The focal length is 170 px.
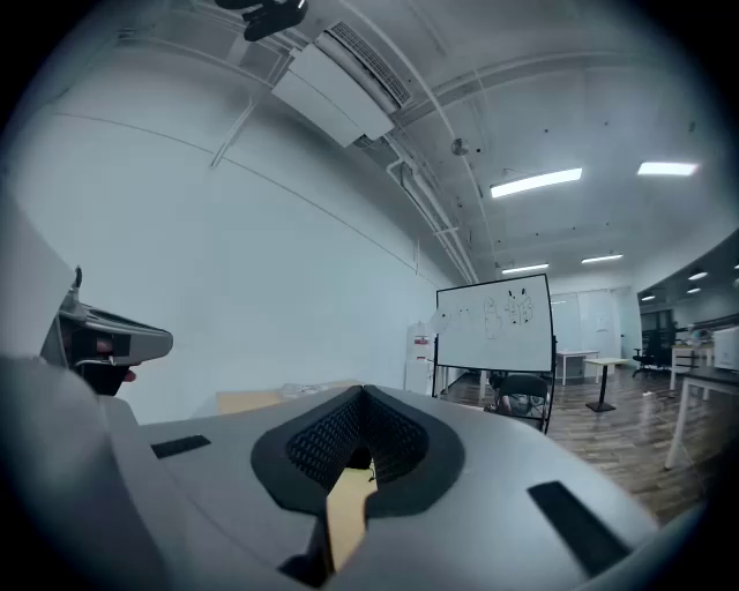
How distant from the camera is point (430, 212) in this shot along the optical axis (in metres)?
2.008

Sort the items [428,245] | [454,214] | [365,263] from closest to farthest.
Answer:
1. [365,263]
2. [454,214]
3. [428,245]

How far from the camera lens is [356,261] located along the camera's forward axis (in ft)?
5.002

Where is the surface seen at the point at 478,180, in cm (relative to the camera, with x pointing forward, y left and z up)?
(217.4, -183.1, 191.0)

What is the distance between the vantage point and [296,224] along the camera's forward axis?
3.632 feet

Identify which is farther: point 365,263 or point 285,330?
point 365,263

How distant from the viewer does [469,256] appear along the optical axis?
11.209ft

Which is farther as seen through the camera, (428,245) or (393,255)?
(428,245)

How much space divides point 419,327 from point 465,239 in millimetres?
2735

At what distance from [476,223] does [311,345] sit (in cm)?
400.6

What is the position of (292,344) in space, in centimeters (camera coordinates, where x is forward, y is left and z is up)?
(102.8, 44.7, -28.1)

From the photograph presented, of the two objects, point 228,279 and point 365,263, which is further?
point 365,263

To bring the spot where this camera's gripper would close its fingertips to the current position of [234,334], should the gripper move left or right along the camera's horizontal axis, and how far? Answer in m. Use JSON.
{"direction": "left", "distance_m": 0.671}

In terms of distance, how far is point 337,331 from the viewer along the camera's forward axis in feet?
4.282

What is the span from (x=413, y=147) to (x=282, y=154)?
1.368 m

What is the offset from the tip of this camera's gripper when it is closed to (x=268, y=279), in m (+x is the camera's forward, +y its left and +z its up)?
(0.843, 0.557, 0.170)

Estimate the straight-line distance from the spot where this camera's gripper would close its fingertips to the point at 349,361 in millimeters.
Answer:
1341

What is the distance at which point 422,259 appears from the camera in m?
2.637

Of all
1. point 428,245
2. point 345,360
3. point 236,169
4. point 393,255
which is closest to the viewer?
point 236,169

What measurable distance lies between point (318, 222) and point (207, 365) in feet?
3.840

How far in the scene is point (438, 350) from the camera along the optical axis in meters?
1.832

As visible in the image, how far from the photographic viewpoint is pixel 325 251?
4.201 feet

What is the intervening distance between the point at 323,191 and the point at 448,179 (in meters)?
2.199

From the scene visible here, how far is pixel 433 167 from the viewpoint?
7.018 ft

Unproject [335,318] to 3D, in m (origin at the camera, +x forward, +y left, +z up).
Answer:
(1.301, 0.218, -0.139)

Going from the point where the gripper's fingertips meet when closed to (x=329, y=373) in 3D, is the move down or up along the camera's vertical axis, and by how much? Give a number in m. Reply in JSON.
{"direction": "down", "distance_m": 0.488}

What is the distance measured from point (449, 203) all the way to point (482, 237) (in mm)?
1965
